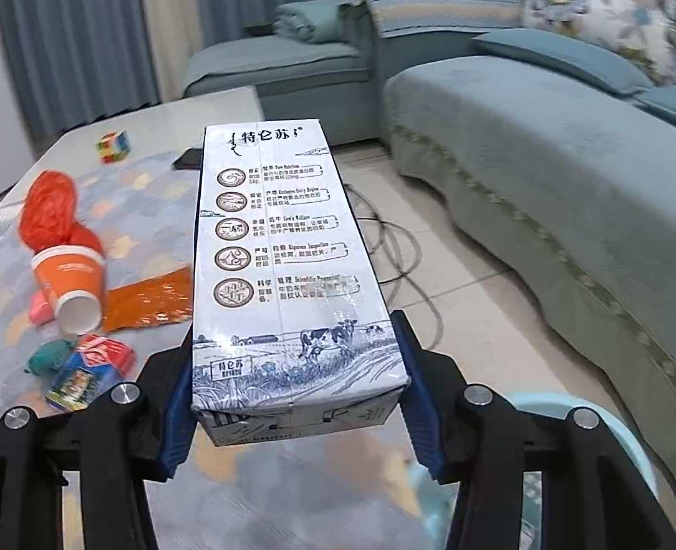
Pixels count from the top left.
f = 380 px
The distance between the lens and the spot at pixel (257, 212) is 0.13 m.
The camera is separated from the spot at pixel (191, 387) by 0.09 m.
The camera is separated from the spot at pixel (528, 34) by 0.98 m.
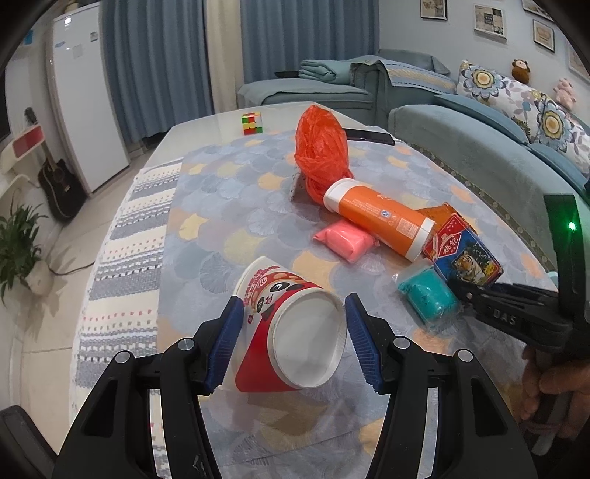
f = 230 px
The distance between the lens and the spot at pixel (323, 117) is 0.26 m.
The camera is separated from the spot at pixel (251, 67) by 1.59 m.
The camera is separated from the spot at pixel (285, 80) by 1.39 m.
